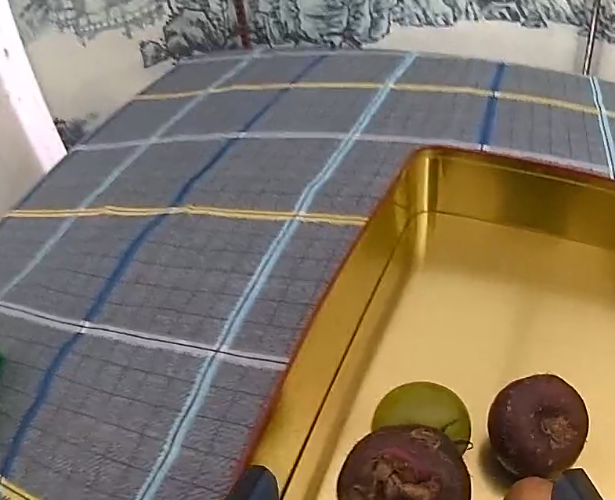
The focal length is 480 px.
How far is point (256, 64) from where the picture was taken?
1.880 feet

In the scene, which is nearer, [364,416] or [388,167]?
[364,416]

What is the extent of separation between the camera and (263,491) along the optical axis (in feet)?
0.319

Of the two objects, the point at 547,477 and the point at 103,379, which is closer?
the point at 547,477

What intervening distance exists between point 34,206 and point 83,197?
0.221 ft

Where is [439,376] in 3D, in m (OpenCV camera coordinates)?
(0.060, 0.057, 0.207)

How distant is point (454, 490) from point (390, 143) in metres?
0.293

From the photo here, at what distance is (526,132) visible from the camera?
0.363 meters

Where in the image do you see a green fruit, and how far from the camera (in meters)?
(421, 404), 0.162 meters

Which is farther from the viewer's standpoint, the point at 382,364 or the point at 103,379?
the point at 103,379

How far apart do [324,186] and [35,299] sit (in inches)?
8.81

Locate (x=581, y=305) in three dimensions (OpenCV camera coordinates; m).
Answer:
(0.142, 0.025, 0.221)

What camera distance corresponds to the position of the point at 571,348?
204mm

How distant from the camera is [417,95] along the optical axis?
1.430 ft

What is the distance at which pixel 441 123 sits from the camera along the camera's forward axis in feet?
1.268

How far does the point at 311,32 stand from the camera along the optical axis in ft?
2.175

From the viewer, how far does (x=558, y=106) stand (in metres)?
0.396

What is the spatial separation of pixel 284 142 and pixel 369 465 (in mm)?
308
